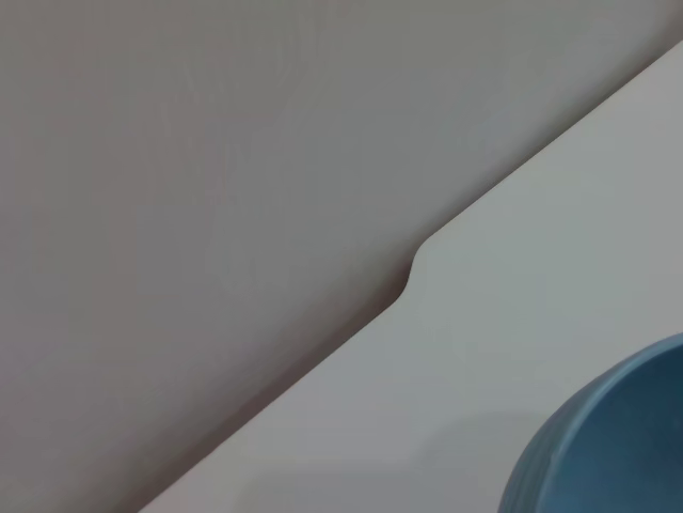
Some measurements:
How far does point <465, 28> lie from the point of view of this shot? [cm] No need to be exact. That's 39 cm.
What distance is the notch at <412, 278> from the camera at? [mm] Depth: 468 mm.
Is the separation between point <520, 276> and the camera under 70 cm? yes
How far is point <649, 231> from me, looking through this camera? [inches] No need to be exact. About 19 in from the camera.
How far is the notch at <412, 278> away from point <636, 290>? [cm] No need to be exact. Estimated: 15 cm.
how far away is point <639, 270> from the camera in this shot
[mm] Close to 447 mm.
